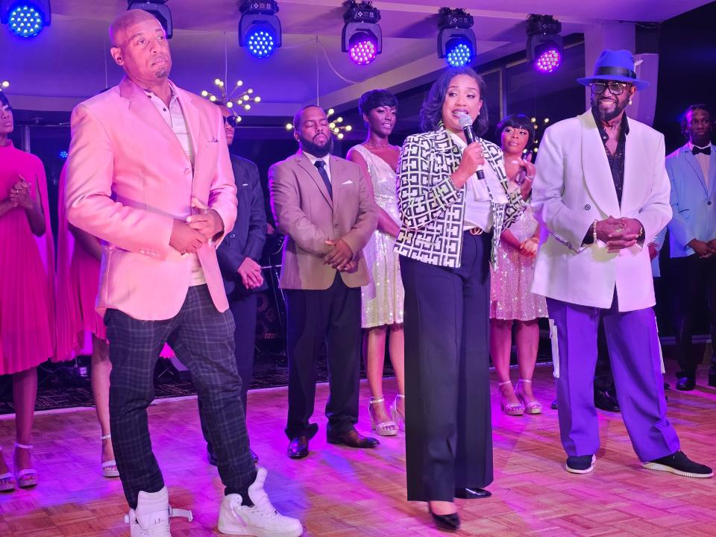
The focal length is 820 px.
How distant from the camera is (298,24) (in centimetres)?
659

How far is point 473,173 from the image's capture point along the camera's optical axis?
9.46 feet

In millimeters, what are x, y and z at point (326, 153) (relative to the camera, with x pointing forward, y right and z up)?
(4332, -168, 609)

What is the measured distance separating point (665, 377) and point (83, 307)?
4374 mm

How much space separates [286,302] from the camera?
431cm

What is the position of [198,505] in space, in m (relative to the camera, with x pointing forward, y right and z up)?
(3.30, -0.65, -0.96)

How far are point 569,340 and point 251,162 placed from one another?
1815 mm

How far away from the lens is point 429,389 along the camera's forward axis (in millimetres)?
2986

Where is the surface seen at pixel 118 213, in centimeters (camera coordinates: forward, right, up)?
(253, -74, 17)

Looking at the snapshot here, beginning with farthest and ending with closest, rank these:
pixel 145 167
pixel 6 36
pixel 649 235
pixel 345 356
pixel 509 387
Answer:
pixel 6 36 > pixel 509 387 > pixel 345 356 > pixel 649 235 > pixel 145 167

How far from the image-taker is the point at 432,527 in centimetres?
295

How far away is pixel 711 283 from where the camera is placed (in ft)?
19.0

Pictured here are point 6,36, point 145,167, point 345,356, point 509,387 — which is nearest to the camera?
point 145,167

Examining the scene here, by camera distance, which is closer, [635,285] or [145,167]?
[145,167]

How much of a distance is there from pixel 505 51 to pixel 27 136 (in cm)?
539

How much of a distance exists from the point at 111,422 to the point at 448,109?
1.65m

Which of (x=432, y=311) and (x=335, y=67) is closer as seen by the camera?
(x=432, y=311)

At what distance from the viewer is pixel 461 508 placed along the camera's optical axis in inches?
124

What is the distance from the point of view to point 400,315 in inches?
183

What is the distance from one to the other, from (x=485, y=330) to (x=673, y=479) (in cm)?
111

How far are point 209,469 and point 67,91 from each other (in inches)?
342

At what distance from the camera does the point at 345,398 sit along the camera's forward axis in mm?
4277

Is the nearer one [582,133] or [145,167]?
[145,167]
